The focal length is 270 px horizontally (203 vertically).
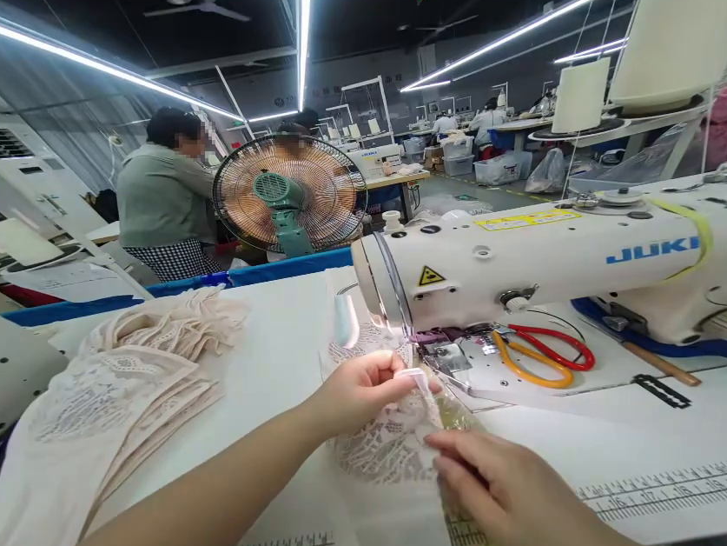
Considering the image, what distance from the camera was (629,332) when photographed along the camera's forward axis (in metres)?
0.336

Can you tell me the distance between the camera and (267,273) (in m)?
0.753

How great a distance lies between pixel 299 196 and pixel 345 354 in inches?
29.53

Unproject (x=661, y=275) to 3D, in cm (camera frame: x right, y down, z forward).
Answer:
(24.8, 0.2, 22.7)

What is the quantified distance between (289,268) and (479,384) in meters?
0.571

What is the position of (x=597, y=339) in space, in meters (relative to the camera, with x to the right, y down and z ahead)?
(0.297, 0.110, 0.355)

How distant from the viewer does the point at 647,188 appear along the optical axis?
0.815ft

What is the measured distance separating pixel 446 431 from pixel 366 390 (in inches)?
2.87

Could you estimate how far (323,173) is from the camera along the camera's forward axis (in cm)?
88.3

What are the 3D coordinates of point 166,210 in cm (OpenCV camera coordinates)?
(-86.2, -36.8, 117.3)

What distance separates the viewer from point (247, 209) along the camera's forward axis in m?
0.892

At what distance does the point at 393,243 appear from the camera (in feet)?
0.733

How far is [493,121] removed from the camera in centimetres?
369.5

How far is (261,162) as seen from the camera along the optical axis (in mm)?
951

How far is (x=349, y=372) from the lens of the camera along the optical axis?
256 mm

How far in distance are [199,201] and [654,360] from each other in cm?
157.1

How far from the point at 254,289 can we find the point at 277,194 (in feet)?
1.077
